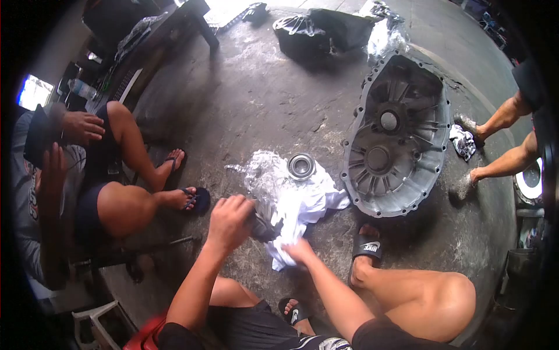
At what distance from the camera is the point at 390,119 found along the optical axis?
0.669 meters

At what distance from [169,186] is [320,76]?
91.6 cm

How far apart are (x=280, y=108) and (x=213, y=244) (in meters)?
0.620

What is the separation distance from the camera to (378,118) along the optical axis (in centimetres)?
57.5

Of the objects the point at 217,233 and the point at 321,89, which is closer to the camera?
the point at 217,233

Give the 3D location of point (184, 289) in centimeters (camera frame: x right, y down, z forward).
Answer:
(-20.4, 22.8, 27.8)

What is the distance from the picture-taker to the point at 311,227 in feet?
2.186

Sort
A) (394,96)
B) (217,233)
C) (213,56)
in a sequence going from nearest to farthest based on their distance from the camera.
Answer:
(217,233)
(394,96)
(213,56)

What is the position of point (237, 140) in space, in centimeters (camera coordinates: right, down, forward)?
(-19.8, -17.1, 75.6)

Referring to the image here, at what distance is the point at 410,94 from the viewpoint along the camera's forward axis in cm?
47.0

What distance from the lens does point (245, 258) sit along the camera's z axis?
693 mm

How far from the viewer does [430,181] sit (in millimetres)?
429

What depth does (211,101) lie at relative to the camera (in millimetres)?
806

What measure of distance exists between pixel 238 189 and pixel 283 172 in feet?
0.672

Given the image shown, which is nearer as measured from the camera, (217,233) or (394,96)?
(217,233)

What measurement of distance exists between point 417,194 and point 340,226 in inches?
12.50

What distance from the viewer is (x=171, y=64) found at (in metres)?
0.915

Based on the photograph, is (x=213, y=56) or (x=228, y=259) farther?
(x=213, y=56)

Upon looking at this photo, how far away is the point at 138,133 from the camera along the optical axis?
507 millimetres

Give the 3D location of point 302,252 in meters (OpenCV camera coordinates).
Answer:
(0.059, 0.212, 0.490)

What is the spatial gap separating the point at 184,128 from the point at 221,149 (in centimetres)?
29.1

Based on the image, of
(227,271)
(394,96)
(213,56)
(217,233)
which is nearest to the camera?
(217,233)

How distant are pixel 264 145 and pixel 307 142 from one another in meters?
0.175
